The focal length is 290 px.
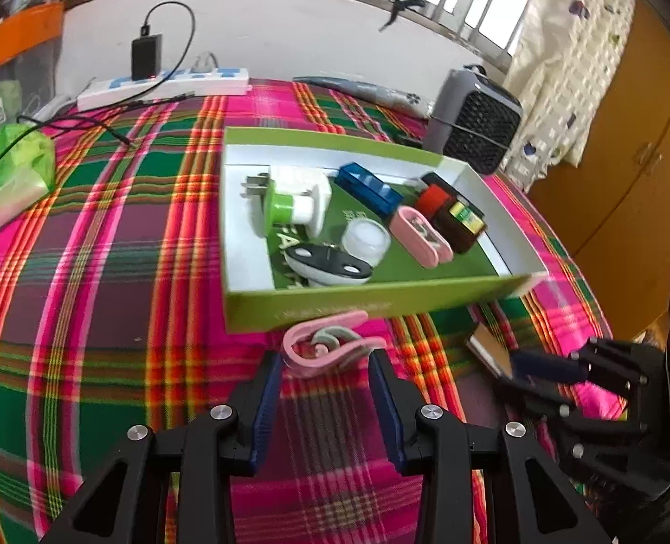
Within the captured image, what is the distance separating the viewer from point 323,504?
9.0 cm

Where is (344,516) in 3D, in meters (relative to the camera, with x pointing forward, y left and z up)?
(0.088, -0.005, -0.103)

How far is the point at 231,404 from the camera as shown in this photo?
3.11 inches

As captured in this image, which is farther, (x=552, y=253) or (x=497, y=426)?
(x=552, y=253)

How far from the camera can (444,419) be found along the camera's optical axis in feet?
0.235

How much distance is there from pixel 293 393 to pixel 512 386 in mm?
123

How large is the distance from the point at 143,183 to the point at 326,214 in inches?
5.48

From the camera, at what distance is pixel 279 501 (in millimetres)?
86

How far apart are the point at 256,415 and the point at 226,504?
3.1cm

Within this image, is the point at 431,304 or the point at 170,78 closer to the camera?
the point at 431,304

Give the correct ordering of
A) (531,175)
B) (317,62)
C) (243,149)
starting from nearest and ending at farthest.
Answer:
1. (243,149)
2. (317,62)
3. (531,175)

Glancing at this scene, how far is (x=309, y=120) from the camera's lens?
306 mm

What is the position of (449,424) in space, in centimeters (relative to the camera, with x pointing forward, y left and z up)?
(6.9, -3.4, -4.3)

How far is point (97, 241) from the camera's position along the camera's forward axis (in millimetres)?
132

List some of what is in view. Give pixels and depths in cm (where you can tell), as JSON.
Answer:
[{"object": "green box", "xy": [370, 299], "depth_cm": 13.1}, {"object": "green tissue pack", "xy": [10, 173]}, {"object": "white power strip", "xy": [164, 89], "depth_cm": 26.7}]

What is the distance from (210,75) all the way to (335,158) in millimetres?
248

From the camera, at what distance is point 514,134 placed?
10.82 inches

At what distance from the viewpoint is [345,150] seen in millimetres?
223
